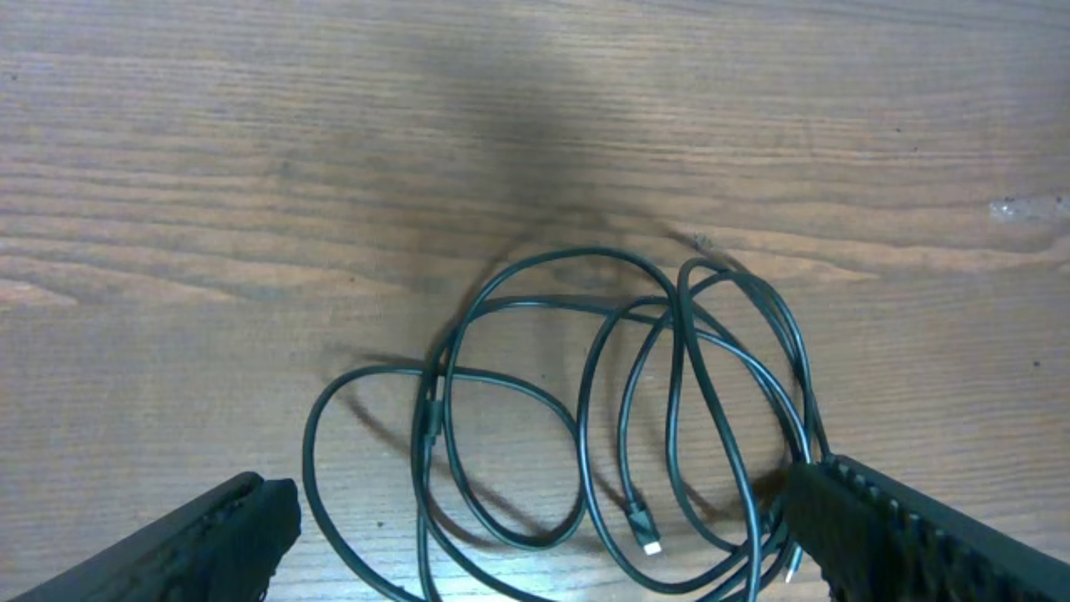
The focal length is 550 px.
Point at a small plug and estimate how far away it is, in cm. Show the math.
Position in the image: (641, 520)
Edge pixels: (634, 503), (653, 554)
Size in pixels = √((653 - 634)² + (554 - 503)²) = 54 px
Real size ≈ 2.8 cm
Depth = focal length · real size / size in pixels = 550 · 2.8 / 54 = 28.5 cm
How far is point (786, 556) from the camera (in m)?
0.286
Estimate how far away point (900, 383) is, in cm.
32.4
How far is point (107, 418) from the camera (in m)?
0.255
